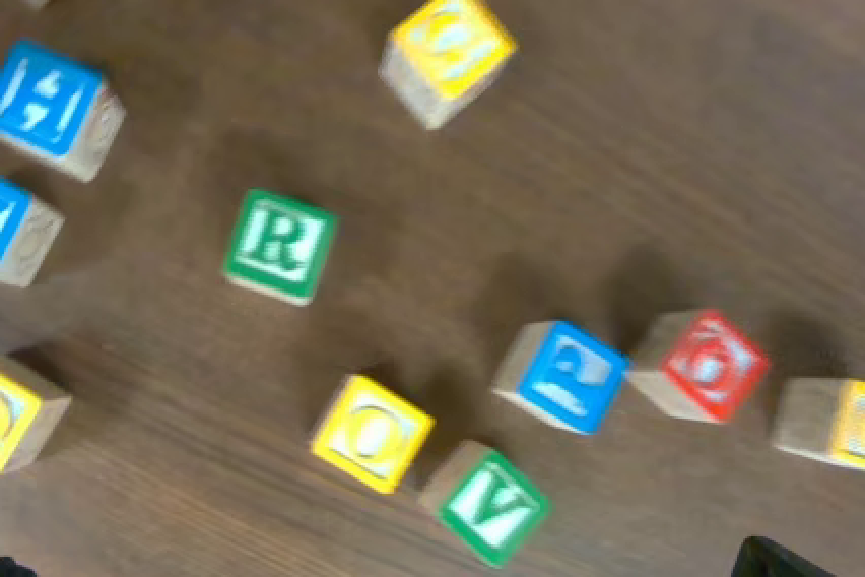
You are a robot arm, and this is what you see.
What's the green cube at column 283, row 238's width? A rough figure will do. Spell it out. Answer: Three centimetres.
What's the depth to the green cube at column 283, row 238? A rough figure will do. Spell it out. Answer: Twenty-two centimetres.
